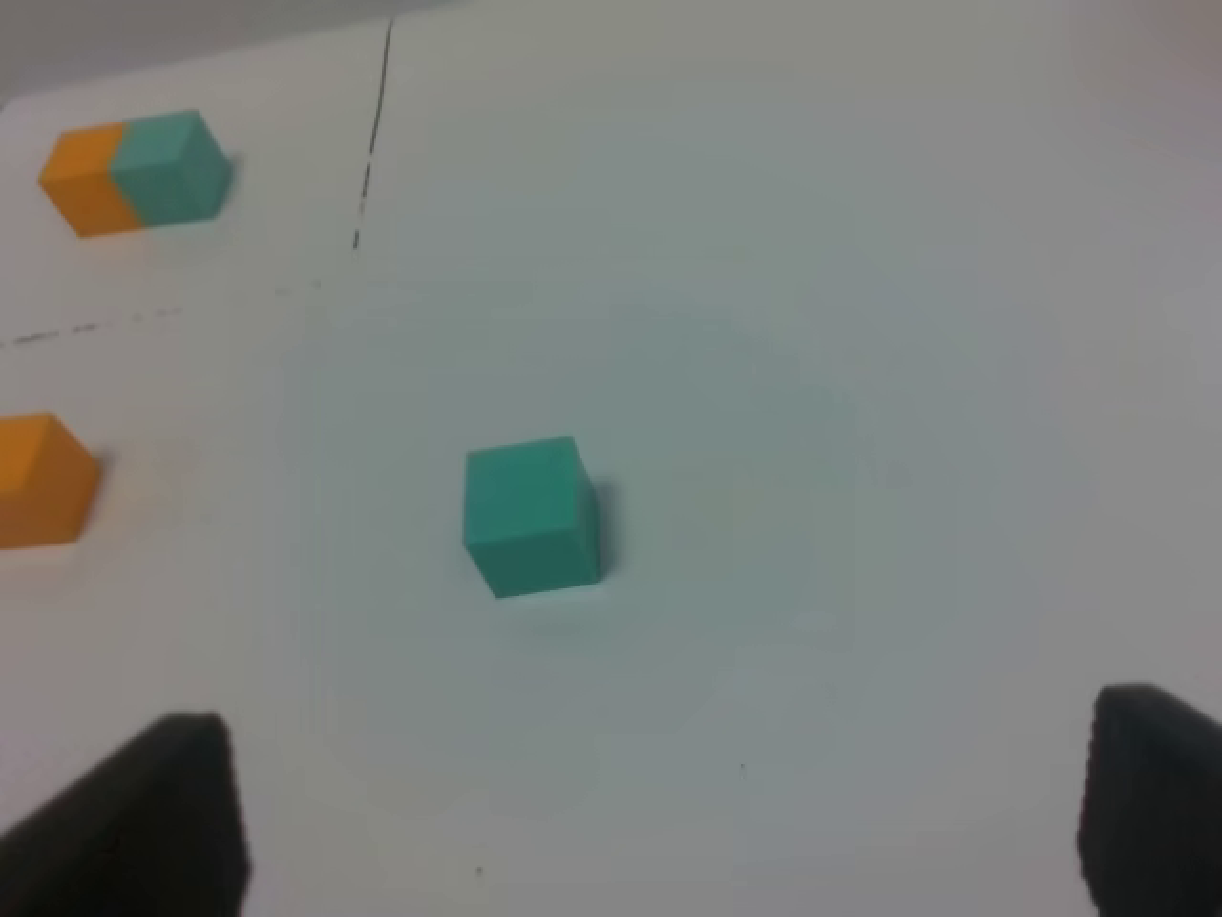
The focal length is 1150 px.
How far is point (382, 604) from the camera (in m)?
0.434
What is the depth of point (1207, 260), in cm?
46.0
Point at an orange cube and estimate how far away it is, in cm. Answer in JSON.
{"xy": [39, 480], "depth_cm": 46.9}
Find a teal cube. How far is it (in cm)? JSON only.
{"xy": [531, 518], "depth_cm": 40.0}
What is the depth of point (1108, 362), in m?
0.438
